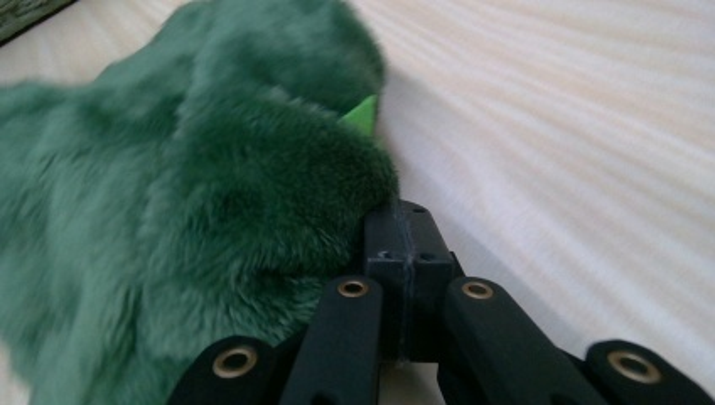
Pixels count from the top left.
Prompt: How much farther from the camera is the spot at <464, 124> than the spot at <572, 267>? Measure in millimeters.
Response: 33 mm.

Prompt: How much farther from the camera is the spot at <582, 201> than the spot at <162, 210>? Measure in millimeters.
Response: 36 mm.

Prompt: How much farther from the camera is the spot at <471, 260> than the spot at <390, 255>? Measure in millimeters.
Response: 45 mm.

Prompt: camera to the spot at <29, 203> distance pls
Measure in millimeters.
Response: 101 mm.

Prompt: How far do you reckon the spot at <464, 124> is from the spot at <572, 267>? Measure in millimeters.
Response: 65 mm.

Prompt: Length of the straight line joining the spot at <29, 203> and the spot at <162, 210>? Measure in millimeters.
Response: 48 mm.

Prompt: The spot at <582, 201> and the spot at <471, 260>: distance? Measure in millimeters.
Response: 42 mm.

